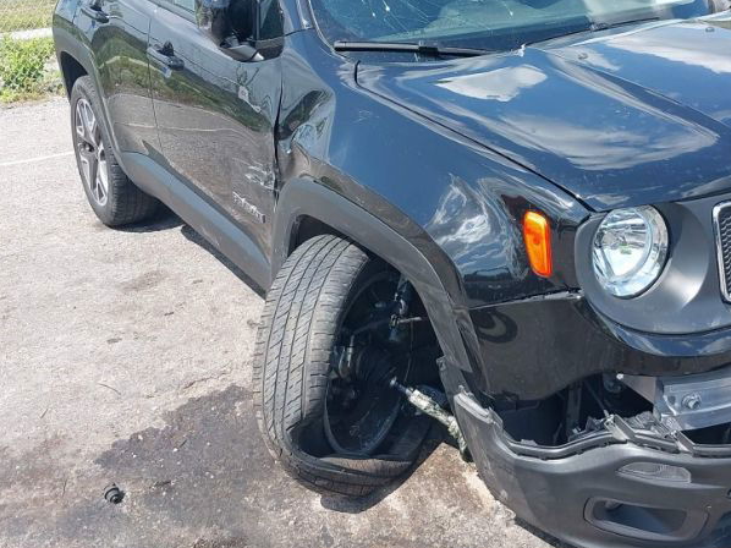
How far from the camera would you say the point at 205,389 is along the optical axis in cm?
456

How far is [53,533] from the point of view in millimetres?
3737

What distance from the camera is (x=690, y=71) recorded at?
3161 mm

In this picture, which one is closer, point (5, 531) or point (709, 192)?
point (709, 192)

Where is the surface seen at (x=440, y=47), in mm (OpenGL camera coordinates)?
(242, 733, -3529)

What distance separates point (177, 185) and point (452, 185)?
2.28 m

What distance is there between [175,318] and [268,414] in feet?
6.45

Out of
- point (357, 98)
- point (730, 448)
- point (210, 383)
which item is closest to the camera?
point (730, 448)

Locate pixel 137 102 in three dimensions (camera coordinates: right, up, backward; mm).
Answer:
(-1028, 781, -5080)

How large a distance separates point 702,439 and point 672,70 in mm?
1074

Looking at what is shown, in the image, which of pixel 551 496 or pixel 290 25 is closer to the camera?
pixel 551 496

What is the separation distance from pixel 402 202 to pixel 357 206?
0.24m

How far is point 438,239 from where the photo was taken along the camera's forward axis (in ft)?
9.38

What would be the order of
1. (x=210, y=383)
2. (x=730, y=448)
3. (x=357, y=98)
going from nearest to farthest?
1. (x=730, y=448)
2. (x=357, y=98)
3. (x=210, y=383)

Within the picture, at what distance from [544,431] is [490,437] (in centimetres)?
18

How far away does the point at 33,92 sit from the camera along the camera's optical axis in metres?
10.9

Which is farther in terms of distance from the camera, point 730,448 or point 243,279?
point 243,279

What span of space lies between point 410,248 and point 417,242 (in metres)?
0.04

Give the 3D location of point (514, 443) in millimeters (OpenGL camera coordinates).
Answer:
(381, -433, -2839)

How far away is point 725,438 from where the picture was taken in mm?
2993

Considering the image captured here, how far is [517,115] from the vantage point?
2.97 metres

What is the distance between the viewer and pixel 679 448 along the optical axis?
2655 millimetres

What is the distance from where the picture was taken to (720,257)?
8.90 feet
